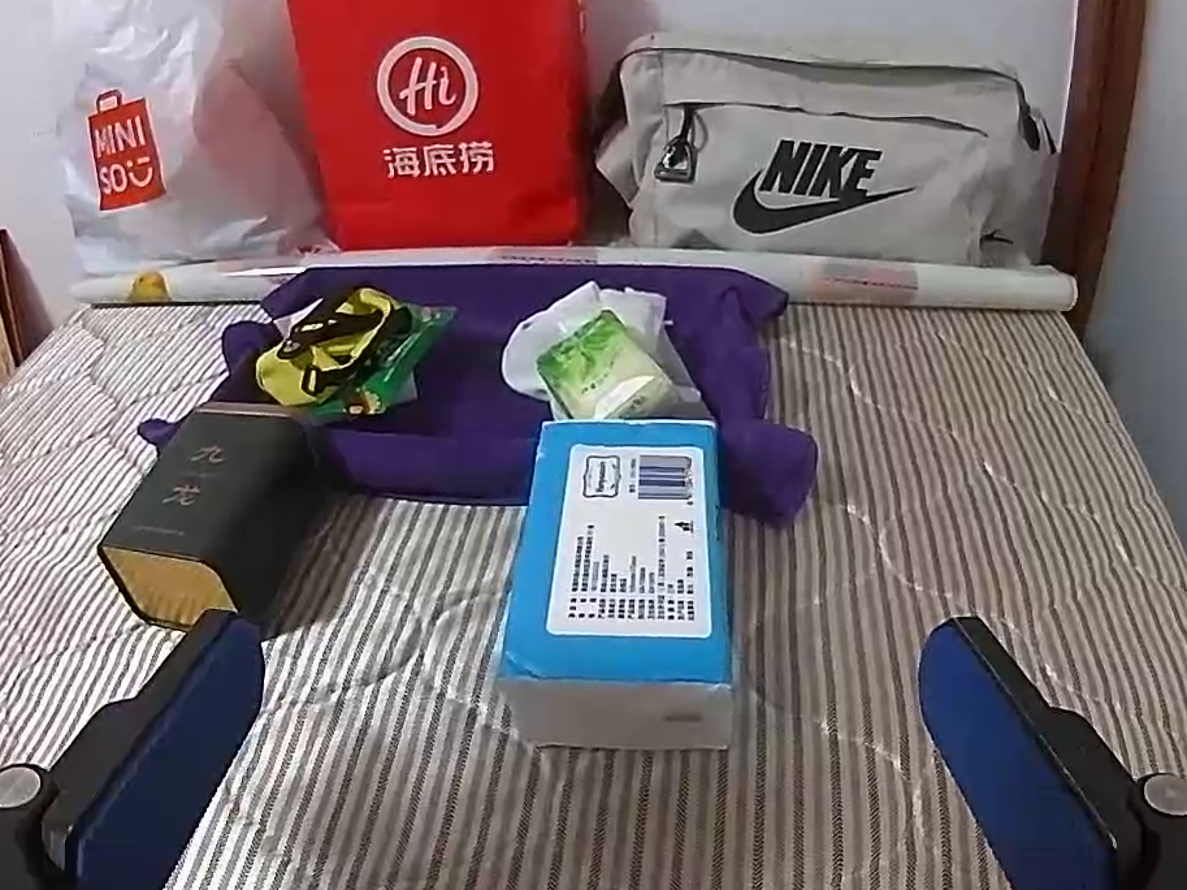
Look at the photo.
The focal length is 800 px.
What's the blue tissue pack near (615,620)'s width? Tell me briefly.
The estimated width of the blue tissue pack near (615,620) is 3.5 in.
What's the camera depth reading for the blue tissue pack near (615,620)? Tell me briefly.
The blue tissue pack near (615,620) has a depth from the camera of 12.1 in.
Checking: how far is the purple cloth near (463,443) from my camera right now? Tell me briefly.
The purple cloth near (463,443) sits 17.3 in from the camera.
